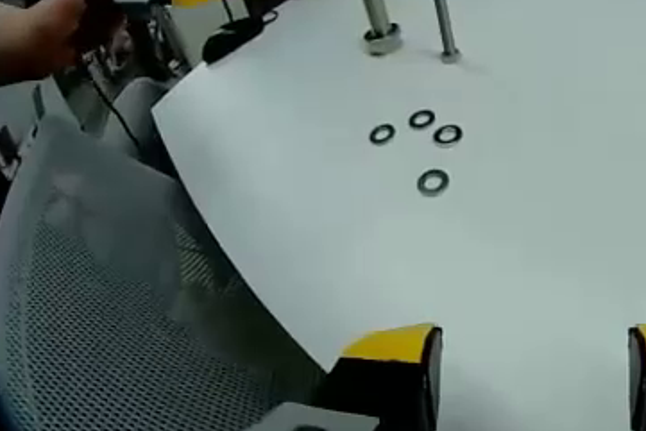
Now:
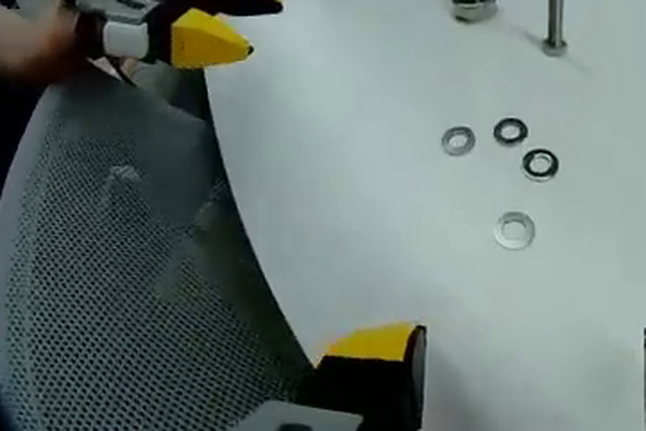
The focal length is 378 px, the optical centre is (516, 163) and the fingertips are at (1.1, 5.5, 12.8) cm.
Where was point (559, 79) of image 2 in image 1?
[457, 78]
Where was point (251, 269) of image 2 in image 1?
[238, 287]
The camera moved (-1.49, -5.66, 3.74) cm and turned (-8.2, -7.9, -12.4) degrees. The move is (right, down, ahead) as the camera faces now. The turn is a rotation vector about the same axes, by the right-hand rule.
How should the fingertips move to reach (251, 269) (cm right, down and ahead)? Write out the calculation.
Match in image 1: (238, 287)
Lens distortion: too large to triangulate
Depth ≈ 17.4 cm
Right of the camera ≈ -15.5 cm
Down from the camera ≈ 6.2 cm
From the fingertips = (right, down, depth) − fingertips = (-15.5, 6.2, 17.4) − (1.1, 5.5, 12.8) = (-16.6, 0.7, 4.6) cm
Would closing now pinch that exact spot? no
